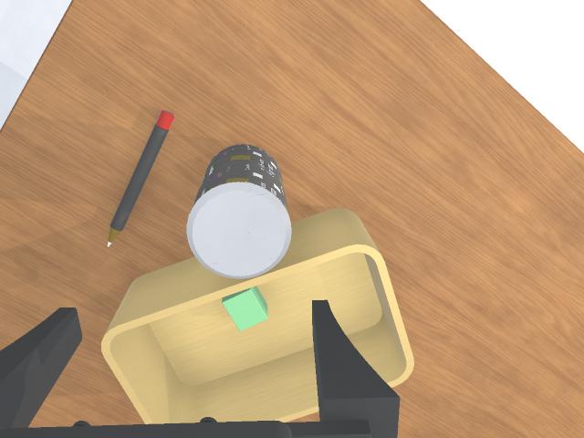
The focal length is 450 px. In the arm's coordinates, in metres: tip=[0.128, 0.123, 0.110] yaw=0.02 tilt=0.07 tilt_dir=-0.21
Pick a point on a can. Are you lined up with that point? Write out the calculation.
Can: at (240, 214)
Going straight down, the gripper lands at: (215, 229)
Gap right in the image ~ 0.016 m
Gap up in the image ~ 0.009 m
Image right, in the arm's axes = (cos(yaw), sin(yaw)) = (cos(0.02), sin(0.02)) = (1.000, 0.020)
Image up, in the arm's axes = (-sin(yaw), cos(yaw)) = (-0.020, 1.000)
Move = gap right * image right + gap up * image up = 0.016 * (1.000, 0.020) + 0.009 * (-0.020, 1.000) = (0.016, 0.009) m
Target = tip + move = (0.128, 0.123) + (0.016, 0.009) = (0.144, 0.132) m
Length of the move = sqrt(0.016**2 + 0.009**2) = 0.018 m
Lined up (within 0.02 m)? 0.018 < 0.02, so yes
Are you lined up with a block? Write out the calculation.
Block: at (246, 307)
Going straight down, the gripper lands at: (215, 229)
Gap right in the image ~ 0.011 m
Gap up in the image ~ -0.115 m
Image right, in the arm's axes = (cos(yaw), sin(yaw)) = (cos(0.02), sin(0.02)) = (1.000, 0.020)
Image up, in the arm's axes = (-sin(yaw), cos(yaw)) = (-0.020, 1.000)
Move = gap right * image right + gap up * image up = 0.011 * (1.000, 0.020) + (-0.115) * (-0.020, 1.000) = (0.013, -0.115) m
Target = tip + move = (0.128, 0.123) + (0.013, -0.115) = (0.141, 0.008) m
Length of the move = sqrt(0.013**2 + (-0.115)**2) = 0.116 m
Lined up (within 0.02 m)? 0.116 >= 0.02, so no
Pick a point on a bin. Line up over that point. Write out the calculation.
Bin: at (267, 354)
Going straight down, the gripper lands at: (215, 229)
Gap right in the image ~ 0.027 m
Gap up in the image ~ -0.187 m
Image right, in the arm's axes = (cos(yaw), sin(yaw)) = (cos(0.02), sin(0.02)) = (1.000, 0.020)
Image up, in the arm's axes = (-sin(yaw), cos(yaw)) = (-0.020, 1.000)
Move = gap right * image right + gap up * image up = 0.027 * (1.000, 0.020) + (-0.187) * (-0.020, 1.000) = (0.031, -0.186) m
Target = tip + move = (0.128, 0.123) + (0.031, -0.186) = (0.159, -0.063) m
Length of the move = sqrt(0.031**2 + (-0.186)**2) = 0.189 m
Already lined up (within 0.02 m)? 0.189 >= 0.02, so no
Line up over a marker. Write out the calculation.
Marker: at (140, 173)
Going straight down, the gripper lands at: (215, 229)
Gap right in the image ~ -0.069 m
Gap up in the image ~ 0.008 m
Image right, in the arm's axes = (cos(yaw), sin(yaw)) = (cos(0.02), sin(0.02)) = (1.000, 0.020)
Image up, in the arm's axes = (-sin(yaw), cos(yaw)) = (-0.020, 1.000)
Move = gap right * image right + gap up * image up = -0.069 * (1.000, 0.020) + 0.008 * (-0.020, 1.000) = (-0.069, 0.007) m
Target = tip + move = (0.128, 0.123) + (-0.069, 0.007) = (0.059, 0.130) m
Length of the move = sqrt((-0.069)**2 + 0.007**2) = 0.069 m
Already lined up (within 0.02 m)? 0.069 >= 0.02, so no
